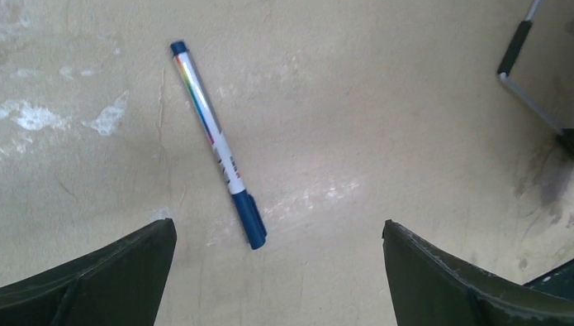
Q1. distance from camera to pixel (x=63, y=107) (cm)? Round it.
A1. 20 centimeters

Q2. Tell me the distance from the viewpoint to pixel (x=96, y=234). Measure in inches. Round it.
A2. 9 inches

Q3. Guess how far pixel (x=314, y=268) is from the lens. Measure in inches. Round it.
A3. 11 inches

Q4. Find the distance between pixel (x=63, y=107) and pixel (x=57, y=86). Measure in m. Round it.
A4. 0.01 meters

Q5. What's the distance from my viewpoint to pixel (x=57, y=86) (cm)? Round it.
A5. 20 centimeters

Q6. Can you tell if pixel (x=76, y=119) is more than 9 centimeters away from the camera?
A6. Yes

